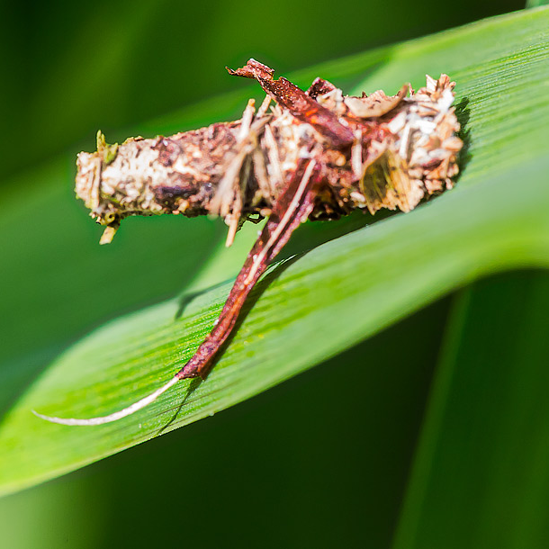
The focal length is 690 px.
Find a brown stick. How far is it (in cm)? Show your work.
Pixel: (258, 260)
Opposite edges: (185, 378), (318, 160)
Span in the image = √((318 − 185)² + (378 − 160)²) = 255 px
Physical span ≈ 1.2 cm
Depth = focal length × physical span / span in the image = 690 × 1.2 / 255 = 3.2 cm
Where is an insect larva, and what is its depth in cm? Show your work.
Pixel: (275, 175)
Opposite edges: (102, 242), (453, 107)
Span in the image = √((453 − 102)² + (242 − 107)²) = 376 px
Physical span ≈ 1.8 cm
Depth = focal length × physical span / span in the image = 690 × 1.8 / 376 = 3.3 cm
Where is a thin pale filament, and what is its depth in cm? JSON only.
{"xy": [112, 415], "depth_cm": 3.1}
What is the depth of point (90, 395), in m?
0.032
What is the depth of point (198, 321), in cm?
3.2
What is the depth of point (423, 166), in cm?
3.0
